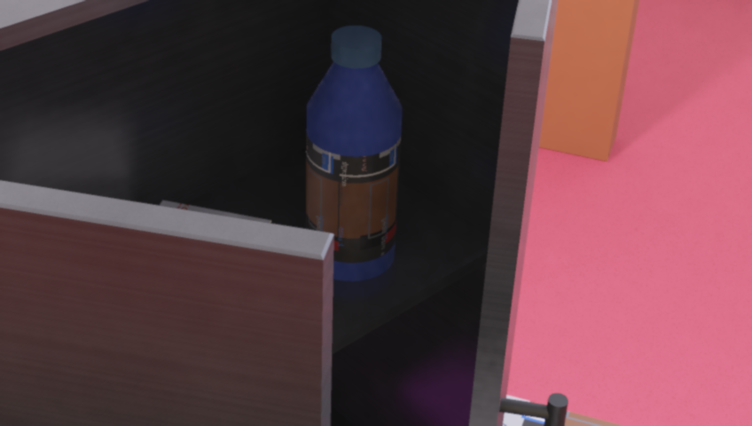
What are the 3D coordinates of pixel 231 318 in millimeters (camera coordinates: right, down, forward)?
(-48, 35, 421)

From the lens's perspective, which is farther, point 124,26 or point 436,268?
point 436,268

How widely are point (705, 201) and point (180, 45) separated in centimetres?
183.3

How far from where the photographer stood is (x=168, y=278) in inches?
16.43

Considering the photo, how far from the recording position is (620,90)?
2512 mm

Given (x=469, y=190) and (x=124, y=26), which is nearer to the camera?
(x=124, y=26)

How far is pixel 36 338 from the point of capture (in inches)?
17.60

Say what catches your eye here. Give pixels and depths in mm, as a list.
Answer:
- bottle [355, 156]: 773 mm

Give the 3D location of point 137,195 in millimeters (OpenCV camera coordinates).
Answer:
(-162, -12, 860)

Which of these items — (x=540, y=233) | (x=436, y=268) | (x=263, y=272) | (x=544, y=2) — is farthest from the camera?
(x=540, y=233)

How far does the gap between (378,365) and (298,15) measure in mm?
309

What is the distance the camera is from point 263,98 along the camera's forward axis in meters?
0.903

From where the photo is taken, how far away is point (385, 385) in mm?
1046

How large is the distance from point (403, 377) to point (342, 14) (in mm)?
302

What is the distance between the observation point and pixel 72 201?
41.8 cm

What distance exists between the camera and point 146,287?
1.384 feet

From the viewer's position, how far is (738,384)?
2.063 meters

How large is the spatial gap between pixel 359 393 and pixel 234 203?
0.259 meters
